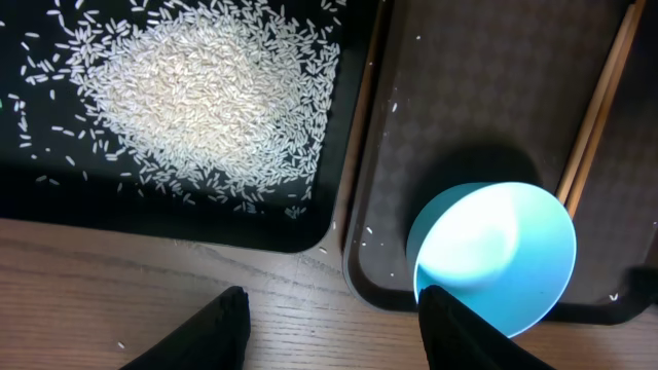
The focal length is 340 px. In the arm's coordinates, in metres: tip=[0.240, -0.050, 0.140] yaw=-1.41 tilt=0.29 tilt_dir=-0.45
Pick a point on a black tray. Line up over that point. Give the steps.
Black tray: at (78, 204)
Where the gripper would land: (294, 188)
Error right in the image ≈ -0.137 m
Error up in the image ≈ -0.004 m
Image right, in the arm's axes = (cos(yaw), sin(yaw)) = (cos(-1.41), sin(-1.41)) = (0.160, -0.987)
Image up, in the arm's axes = (-sin(yaw), cos(yaw)) = (0.987, 0.160)
Move = error right · image right + error up · image up = -0.137 · (0.160, -0.987) + (-0.004) · (0.987, 0.160) = (-0.026, 0.135) m
Goal = tip + move = (0.240, -0.050) + (-0.026, 0.135) = (0.214, 0.085) m
Length of the move = √((-0.026)² + 0.135²) = 0.137 m
Lined up before the move (within 0.02 m)? 0.137 ≥ 0.02, so no
